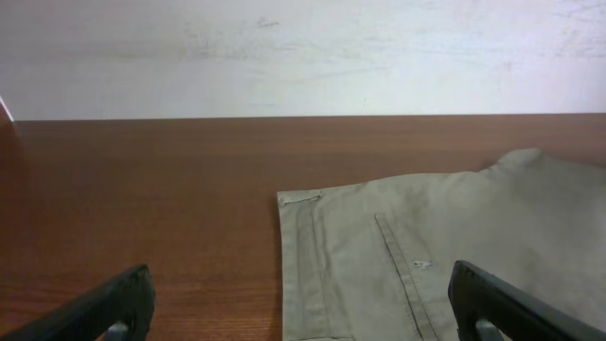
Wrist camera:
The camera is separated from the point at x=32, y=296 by 27.6 centimetres.
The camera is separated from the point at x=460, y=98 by 60.5 centimetres.
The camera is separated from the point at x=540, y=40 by 54.9 centimetres.
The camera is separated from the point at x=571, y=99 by 60.9 centimetres.
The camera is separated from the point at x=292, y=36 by 54.0 centimetres.
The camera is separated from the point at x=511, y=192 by 40.4 centimetres.
